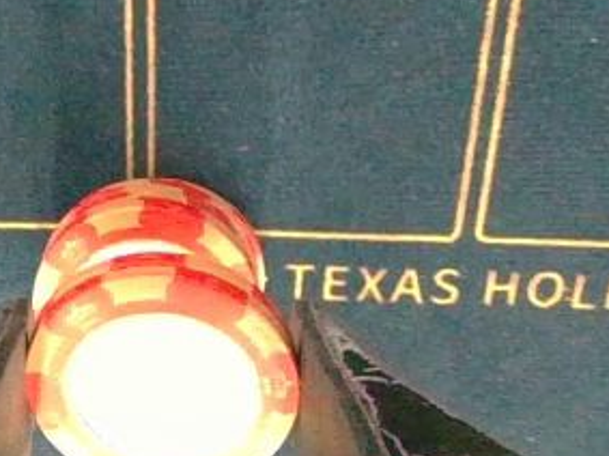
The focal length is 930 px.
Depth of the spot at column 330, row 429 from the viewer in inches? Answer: 4 inches
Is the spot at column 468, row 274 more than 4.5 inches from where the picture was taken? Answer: yes
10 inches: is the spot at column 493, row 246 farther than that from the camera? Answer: no
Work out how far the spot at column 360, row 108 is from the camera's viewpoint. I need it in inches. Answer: 7 inches
